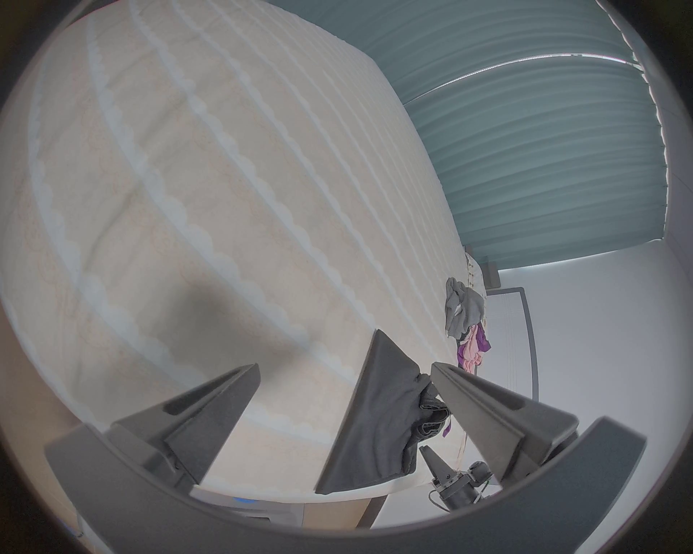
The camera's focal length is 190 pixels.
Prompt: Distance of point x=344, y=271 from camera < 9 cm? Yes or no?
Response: no

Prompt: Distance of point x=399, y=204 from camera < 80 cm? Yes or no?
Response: yes

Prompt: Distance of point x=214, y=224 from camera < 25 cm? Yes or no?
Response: yes

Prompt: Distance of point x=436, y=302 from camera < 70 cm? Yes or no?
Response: yes

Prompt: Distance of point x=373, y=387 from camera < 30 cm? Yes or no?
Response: yes

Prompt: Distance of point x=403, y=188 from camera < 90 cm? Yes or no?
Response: yes

